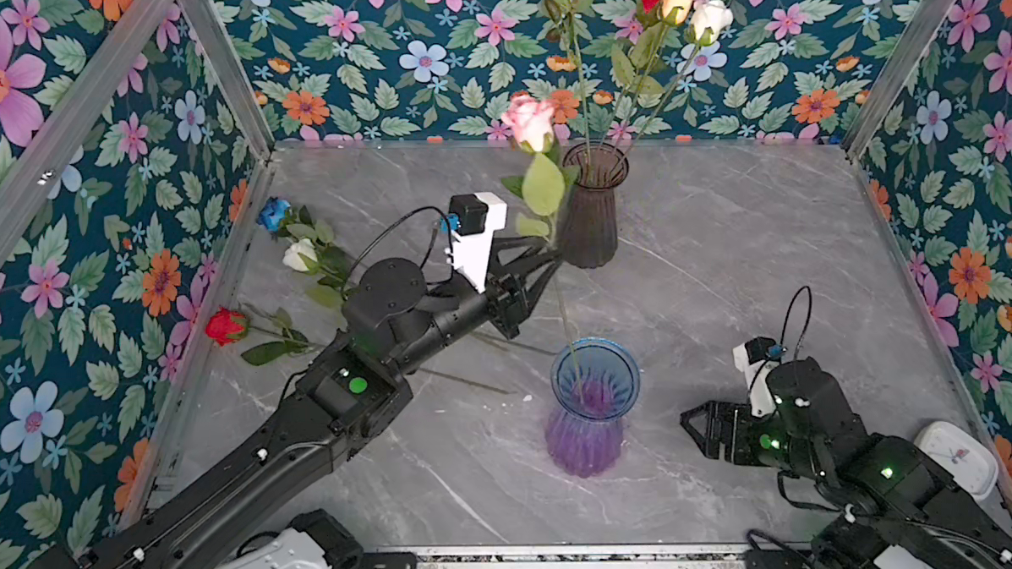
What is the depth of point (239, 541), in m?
0.466
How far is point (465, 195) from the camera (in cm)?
58.4
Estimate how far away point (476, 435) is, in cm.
87.0
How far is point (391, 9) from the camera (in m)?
1.031
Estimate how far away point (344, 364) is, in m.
0.559
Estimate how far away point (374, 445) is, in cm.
56.3
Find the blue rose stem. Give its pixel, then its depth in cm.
(276, 216), 105.7 cm
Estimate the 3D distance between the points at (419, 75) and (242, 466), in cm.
79.1
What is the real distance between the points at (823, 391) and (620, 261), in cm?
46.5
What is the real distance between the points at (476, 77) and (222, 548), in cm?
85.1
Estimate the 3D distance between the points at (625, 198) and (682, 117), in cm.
21.9
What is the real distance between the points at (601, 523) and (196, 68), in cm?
94.4
